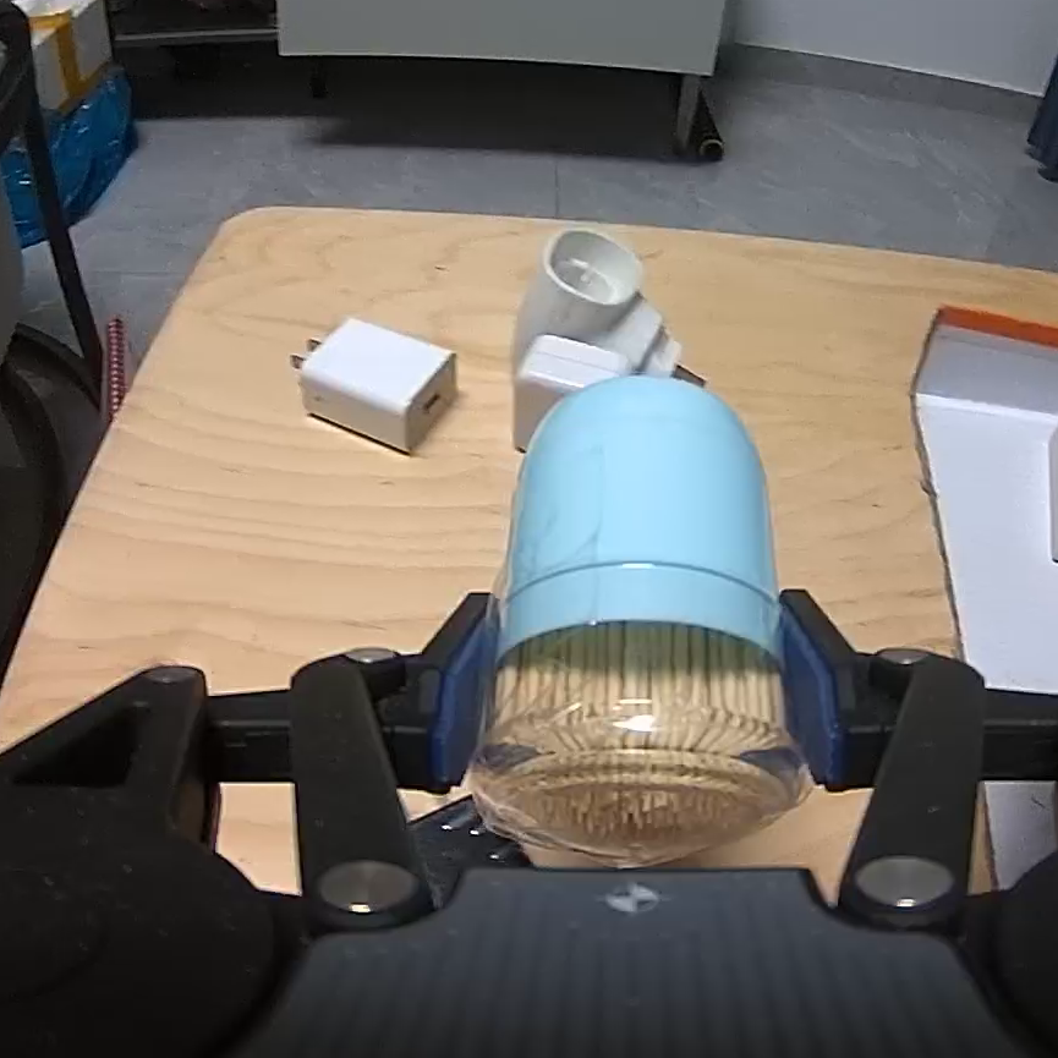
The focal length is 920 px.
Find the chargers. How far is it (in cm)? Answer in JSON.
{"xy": [387, 385], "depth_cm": 32.9}
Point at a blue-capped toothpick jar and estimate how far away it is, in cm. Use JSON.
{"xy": [637, 624], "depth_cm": 12.0}
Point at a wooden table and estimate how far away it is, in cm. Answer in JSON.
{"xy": [252, 502], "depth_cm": 31.2}
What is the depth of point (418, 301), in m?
0.413
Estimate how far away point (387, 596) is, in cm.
29.1
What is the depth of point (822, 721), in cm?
10.8
